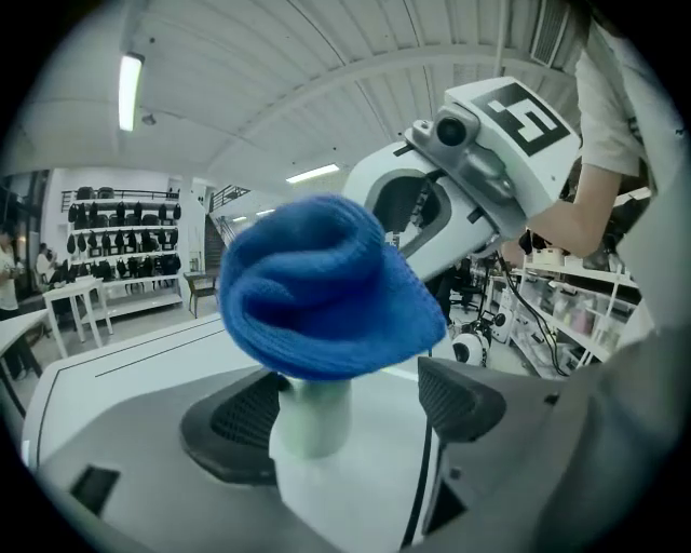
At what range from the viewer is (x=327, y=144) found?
7.373 feet

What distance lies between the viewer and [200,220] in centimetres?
378.6

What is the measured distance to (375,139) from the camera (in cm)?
210.8

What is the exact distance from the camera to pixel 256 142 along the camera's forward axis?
77.59 inches

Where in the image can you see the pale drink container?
[311,416]

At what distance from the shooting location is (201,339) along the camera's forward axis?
0.264m

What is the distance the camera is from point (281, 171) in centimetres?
305.0
